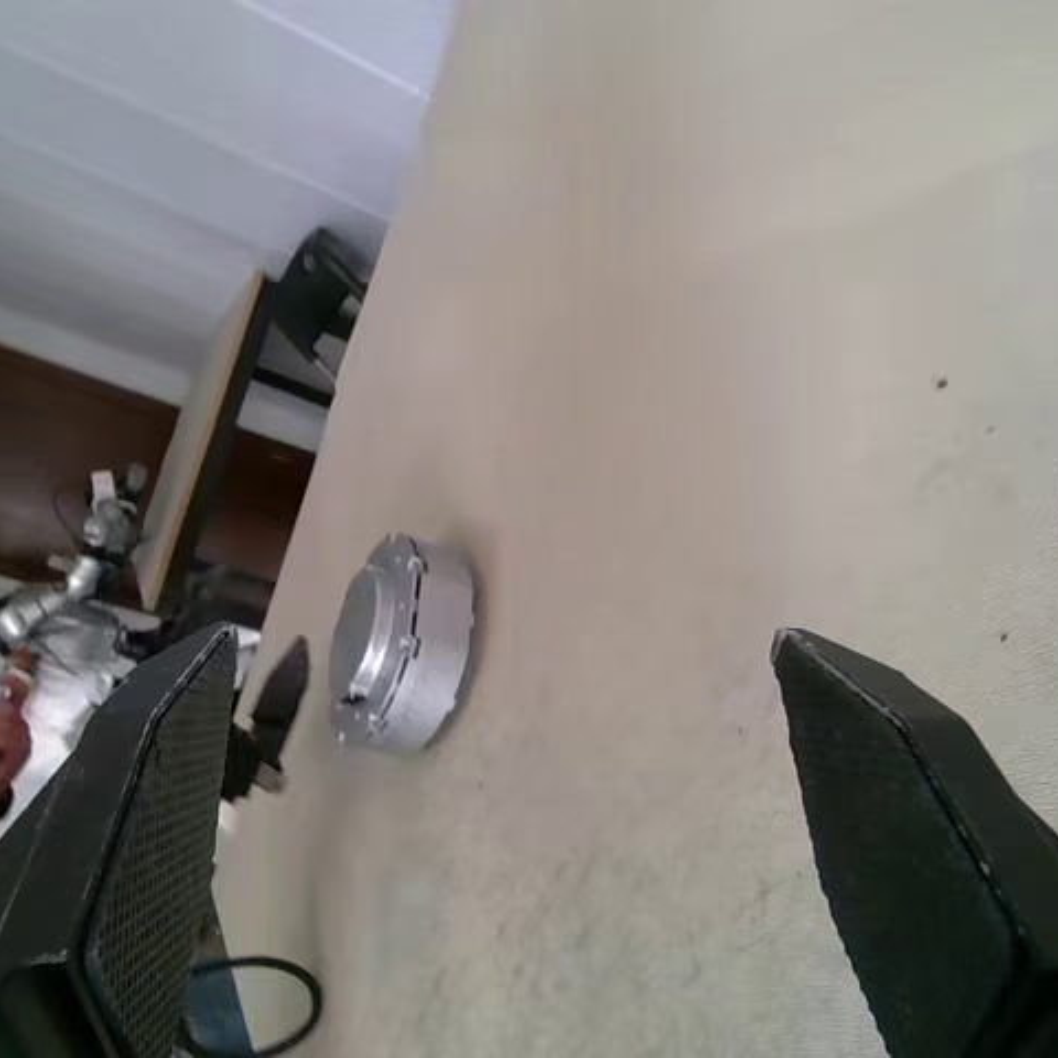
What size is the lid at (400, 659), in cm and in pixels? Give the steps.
Real size ≈ 9.3 cm
Edges: (385, 748), (420, 541)
Size in pixels = sqrt((420 - 385)^2 + (748 - 541)^2) = 210 px
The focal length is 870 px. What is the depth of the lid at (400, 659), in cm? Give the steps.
Depth = focal length * real size / size in pixels = 870 * 9.3 / 210 = 38.5 cm
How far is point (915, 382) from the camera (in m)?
0.21
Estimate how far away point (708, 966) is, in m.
0.21
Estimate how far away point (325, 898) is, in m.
0.44
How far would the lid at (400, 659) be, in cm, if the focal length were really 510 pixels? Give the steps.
Depth = focal length * real size / size in pixels = 510 * 9.3 / 210 = 22.6 cm
